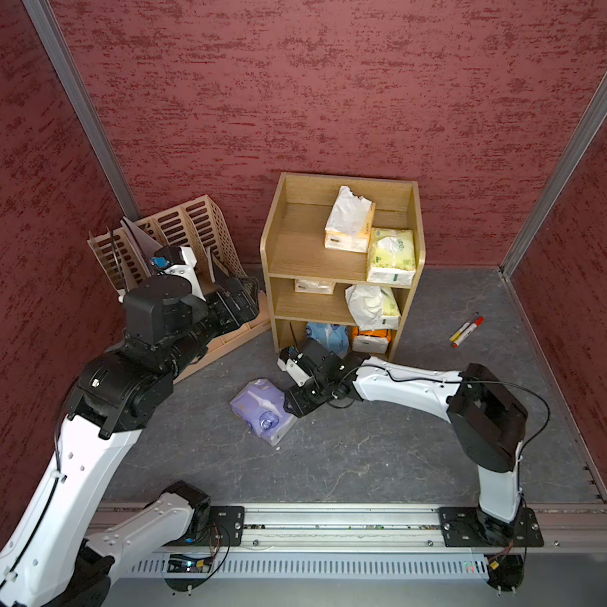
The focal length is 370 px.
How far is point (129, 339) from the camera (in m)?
0.417
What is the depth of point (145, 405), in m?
0.394
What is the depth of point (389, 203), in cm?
89.4
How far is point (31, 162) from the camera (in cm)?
72.5
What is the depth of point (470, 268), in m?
1.252
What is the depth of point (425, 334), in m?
1.070
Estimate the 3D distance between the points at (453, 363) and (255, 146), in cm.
79.1
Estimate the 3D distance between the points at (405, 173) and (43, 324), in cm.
93.4
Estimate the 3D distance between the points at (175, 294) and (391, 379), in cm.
35.3
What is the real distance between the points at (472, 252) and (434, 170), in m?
0.367
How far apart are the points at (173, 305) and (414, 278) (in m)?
0.487
